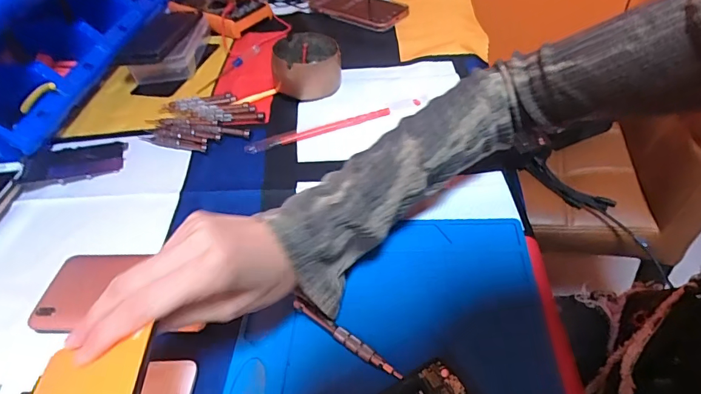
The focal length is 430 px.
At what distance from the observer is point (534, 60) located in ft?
1.108

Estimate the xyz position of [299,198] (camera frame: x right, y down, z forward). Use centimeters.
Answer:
(-3.6, 0.1, 30.4)

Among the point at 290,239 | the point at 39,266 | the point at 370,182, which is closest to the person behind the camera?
the point at 290,239

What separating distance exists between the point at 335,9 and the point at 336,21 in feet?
0.070

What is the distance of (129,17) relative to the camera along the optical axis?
0.689 metres

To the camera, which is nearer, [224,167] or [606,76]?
[606,76]

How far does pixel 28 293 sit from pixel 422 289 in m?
0.339

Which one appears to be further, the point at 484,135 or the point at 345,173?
the point at 484,135

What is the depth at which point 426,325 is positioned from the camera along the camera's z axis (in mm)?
320

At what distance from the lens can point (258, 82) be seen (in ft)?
1.958

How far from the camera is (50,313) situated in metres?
0.351

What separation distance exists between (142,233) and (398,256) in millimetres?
250

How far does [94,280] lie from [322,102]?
316 mm

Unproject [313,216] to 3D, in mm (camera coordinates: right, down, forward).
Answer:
(-25, 13, 288)

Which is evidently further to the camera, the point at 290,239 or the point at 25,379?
the point at 25,379

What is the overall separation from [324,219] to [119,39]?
561mm

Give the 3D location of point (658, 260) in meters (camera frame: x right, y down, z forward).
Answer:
(0.552, 0.115, 0.766)

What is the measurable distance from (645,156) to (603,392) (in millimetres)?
466

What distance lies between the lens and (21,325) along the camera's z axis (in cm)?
35.2

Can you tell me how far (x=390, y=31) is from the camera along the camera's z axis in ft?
2.169

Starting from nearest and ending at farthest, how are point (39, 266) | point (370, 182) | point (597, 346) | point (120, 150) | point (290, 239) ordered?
point (290, 239) → point (370, 182) → point (39, 266) → point (597, 346) → point (120, 150)

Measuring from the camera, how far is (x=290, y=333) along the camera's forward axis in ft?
1.061

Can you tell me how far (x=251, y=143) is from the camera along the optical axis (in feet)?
1.612
